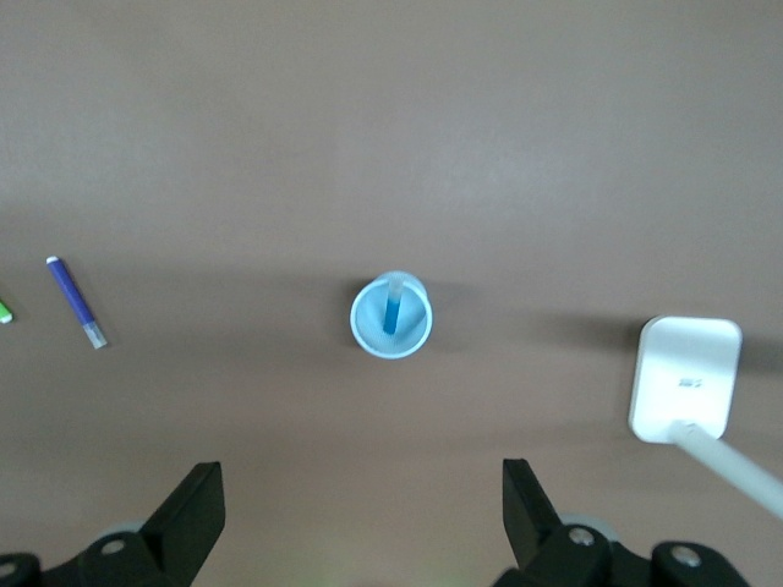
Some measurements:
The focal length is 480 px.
Measured only along the gripper's pointing direction, how far away from the fingertips is the light blue cup at 368,311?
A) 267 centimeters
B) 42 centimeters
C) 145 centimeters
D) 78 centimeters
B)
Gripper pointing at the light blue cup at 368,311 with under 3.6 centimeters of offset from its axis?
A) No
B) Yes
B)
